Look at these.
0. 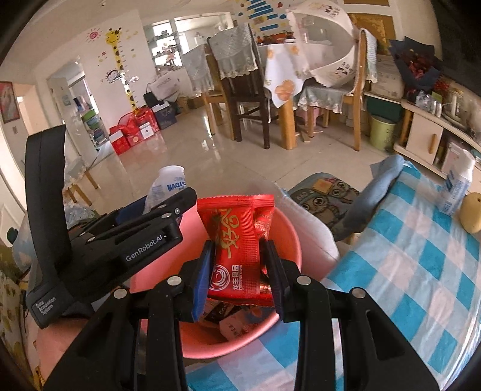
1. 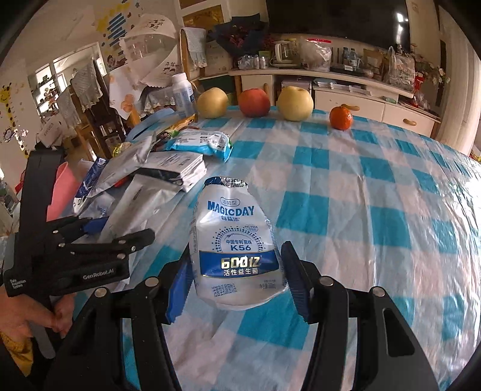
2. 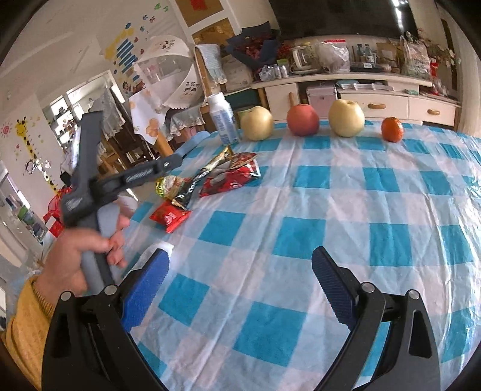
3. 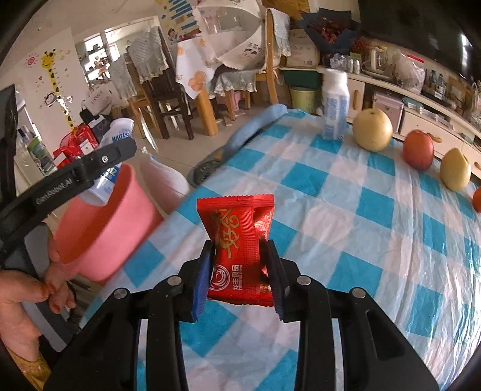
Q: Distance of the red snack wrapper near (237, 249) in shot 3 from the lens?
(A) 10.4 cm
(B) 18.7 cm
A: (A)
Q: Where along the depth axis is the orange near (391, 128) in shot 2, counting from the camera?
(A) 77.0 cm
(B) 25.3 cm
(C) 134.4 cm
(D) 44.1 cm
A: (B)
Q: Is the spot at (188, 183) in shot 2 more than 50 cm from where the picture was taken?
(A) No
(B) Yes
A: (A)
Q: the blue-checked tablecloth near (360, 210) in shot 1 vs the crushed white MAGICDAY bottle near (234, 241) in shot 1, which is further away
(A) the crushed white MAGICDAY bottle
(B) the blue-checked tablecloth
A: (B)
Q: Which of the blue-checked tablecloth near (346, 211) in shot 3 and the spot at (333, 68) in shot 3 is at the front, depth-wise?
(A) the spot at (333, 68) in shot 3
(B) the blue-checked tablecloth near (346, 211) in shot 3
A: (B)
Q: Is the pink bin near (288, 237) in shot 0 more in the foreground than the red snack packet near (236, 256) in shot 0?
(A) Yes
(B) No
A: (B)
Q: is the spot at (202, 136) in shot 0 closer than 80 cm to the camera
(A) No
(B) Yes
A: (A)
